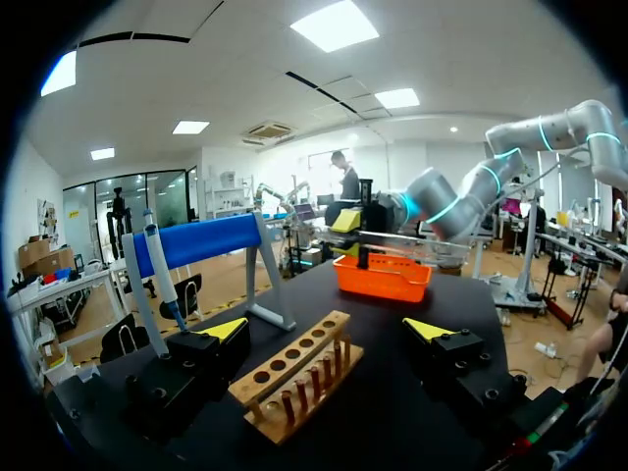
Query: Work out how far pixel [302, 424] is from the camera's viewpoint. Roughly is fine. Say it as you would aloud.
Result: Twenty-one centimetres
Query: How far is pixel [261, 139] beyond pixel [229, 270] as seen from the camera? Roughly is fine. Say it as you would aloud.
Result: One hundred fourteen centimetres
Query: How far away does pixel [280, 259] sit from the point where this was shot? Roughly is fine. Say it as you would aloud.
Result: Three hundred thirty-five centimetres
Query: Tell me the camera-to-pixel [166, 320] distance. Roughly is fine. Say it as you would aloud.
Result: One hundred sixty-three centimetres
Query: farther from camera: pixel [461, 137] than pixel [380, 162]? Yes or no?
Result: No
